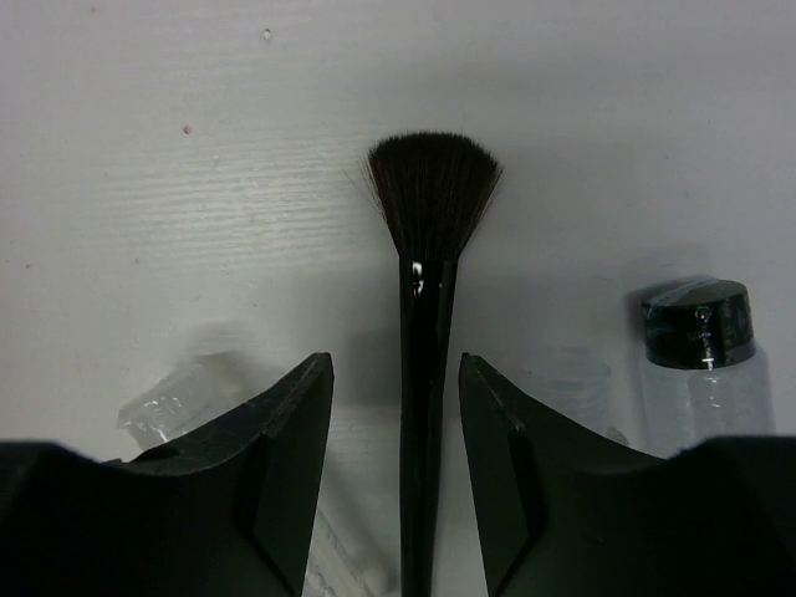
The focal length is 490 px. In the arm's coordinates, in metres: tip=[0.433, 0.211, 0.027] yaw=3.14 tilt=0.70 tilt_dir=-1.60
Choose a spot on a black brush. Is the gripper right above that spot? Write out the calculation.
Black brush: pixel (432, 180)
Where the gripper would land: (393, 347)
Gap right in the picture: about 0.013 m
Gap up in the picture: about 0.056 m
Picture right, in the arm's axes = (cos(yaw), sin(yaw)) = (cos(3.14), sin(3.14)) = (-1.000, 0.002)
Picture up, in the arm's axes = (-sin(yaw), cos(yaw)) = (-0.002, -1.000)
Move = gap right * picture right + gap up * picture up = 0.013 * (-1.000, 0.002) + 0.056 * (-0.002, -1.000) = (-0.013, -0.056) m
Goal = tip + move = (0.433, 0.211) + (-0.013, -0.056) = (0.420, 0.155) m
Distance to move = sqrt((-0.013)^2 + (-0.056)^2) = 0.057 m
Lined up (within 0.02 m)? 0.057 >= 0.02, so no
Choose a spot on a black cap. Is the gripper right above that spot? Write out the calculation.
Black cap: pixel (698, 320)
Where the gripper would land: (393, 347)
Gap right in the picture: about 0.089 m
Gap up in the picture: about 0.014 m
Picture right, in the arm's axes = (cos(yaw), sin(yaw)) = (cos(3.14), sin(3.14)) = (-1.000, 0.002)
Picture up, in the arm's axes = (-sin(yaw), cos(yaw)) = (-0.002, -1.000)
Move = gap right * picture right + gap up * picture up = 0.089 * (-1.000, 0.002) + 0.014 * (-0.002, -1.000) = (-0.089, -0.014) m
Goal = tip + move = (0.433, 0.211) + (-0.089, -0.014) = (0.344, 0.197) m
Distance to move = sqrt((-0.089)^2 + (-0.014)^2) = 0.090 m
Lined up (within 0.02 m)? 0.090 >= 0.02, so no
